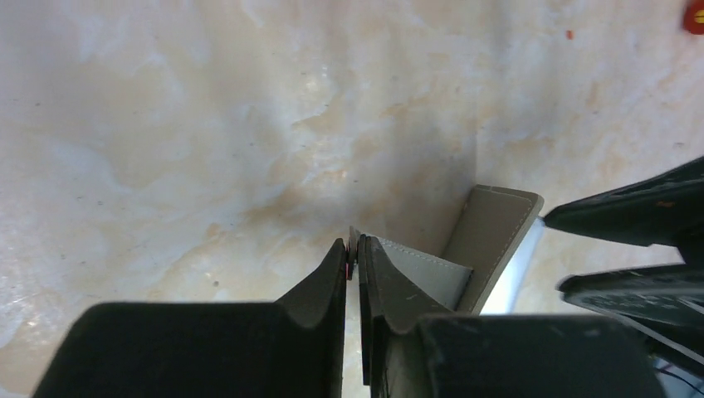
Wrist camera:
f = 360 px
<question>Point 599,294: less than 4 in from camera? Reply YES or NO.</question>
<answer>NO.</answer>
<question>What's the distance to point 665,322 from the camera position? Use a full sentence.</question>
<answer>The distance from the camera to point 665,322 is 5.9 in.</answer>
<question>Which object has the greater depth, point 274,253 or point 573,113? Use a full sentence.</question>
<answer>Of point 274,253 and point 573,113, the one sitting further away is point 573,113.</answer>
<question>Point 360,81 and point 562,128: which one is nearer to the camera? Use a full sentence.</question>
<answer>Of point 360,81 and point 562,128, the one in front from the camera's view is point 360,81.</answer>
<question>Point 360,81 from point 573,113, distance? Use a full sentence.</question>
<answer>A string stretched from point 360,81 to point 573,113 would measure 7.0 in.</answer>
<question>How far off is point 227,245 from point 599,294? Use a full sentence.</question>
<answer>The distance of point 599,294 from point 227,245 is about 6.1 in.</answer>
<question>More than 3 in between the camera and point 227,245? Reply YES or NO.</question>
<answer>YES.</answer>
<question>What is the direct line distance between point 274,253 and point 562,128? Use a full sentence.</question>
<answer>Point 274,253 and point 562,128 sit about 8.6 in from each other.</answer>
